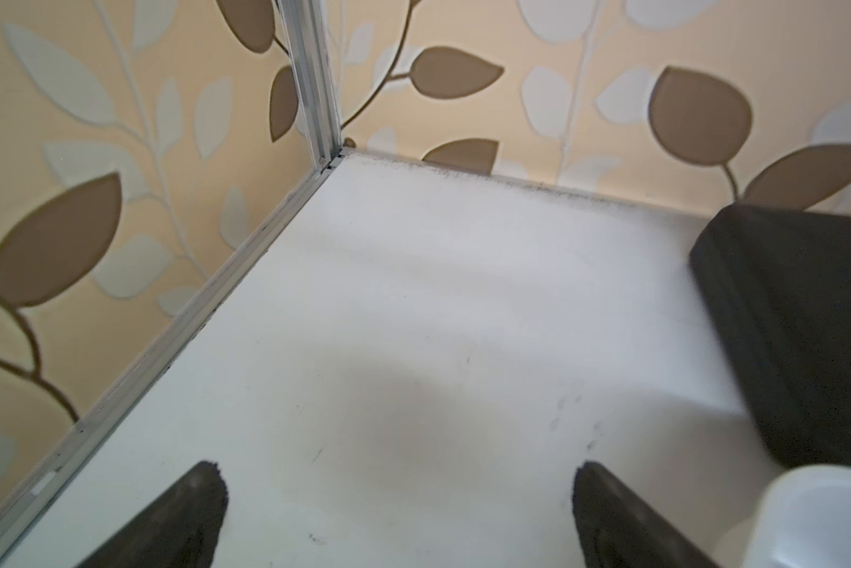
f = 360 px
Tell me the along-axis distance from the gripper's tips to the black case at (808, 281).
The black case at (808, 281) is 15.5 centimeters ahead.
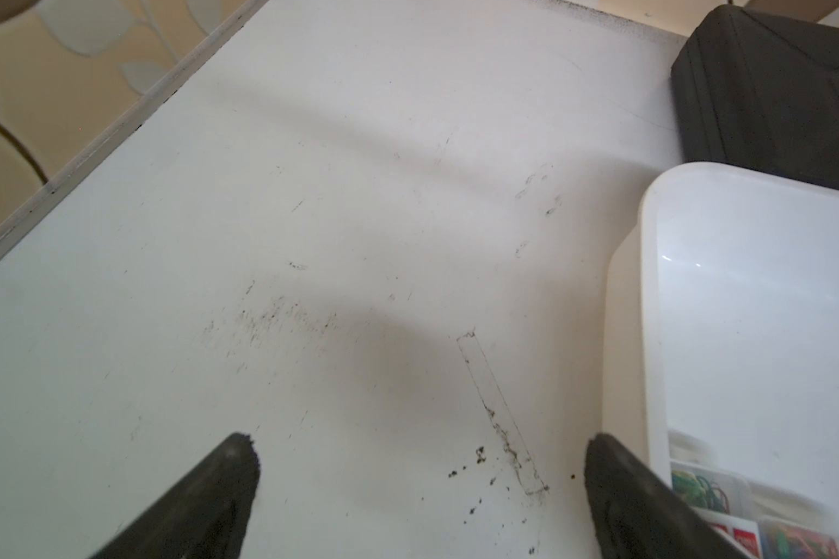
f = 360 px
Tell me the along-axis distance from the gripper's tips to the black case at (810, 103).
The black case at (810, 103) is 20.0 centimeters ahead.
